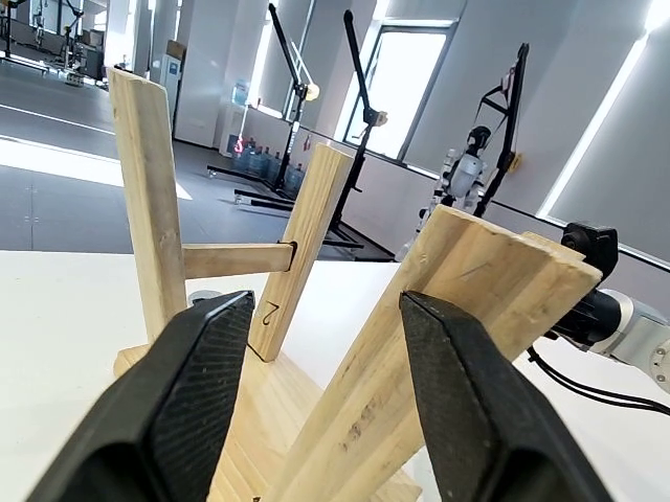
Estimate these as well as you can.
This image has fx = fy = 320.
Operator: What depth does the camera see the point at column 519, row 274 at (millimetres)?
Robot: approximately 89mm
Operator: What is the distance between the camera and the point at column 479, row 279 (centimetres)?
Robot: approximately 9cm
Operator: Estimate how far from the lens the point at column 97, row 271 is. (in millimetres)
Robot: approximately 400mm
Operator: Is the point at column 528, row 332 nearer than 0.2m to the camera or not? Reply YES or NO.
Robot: YES
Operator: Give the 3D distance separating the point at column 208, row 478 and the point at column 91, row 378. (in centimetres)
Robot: approximately 27cm
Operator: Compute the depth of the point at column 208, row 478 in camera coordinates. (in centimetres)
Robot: approximately 7cm
